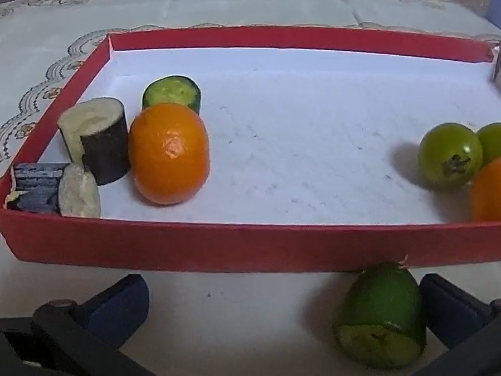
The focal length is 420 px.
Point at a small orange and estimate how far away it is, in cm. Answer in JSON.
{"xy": [166, 136], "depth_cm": 17.0}
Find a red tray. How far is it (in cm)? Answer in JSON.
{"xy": [182, 245], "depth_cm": 14.9}
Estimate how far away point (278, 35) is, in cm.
28.8
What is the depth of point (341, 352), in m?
0.140
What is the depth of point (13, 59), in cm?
33.6
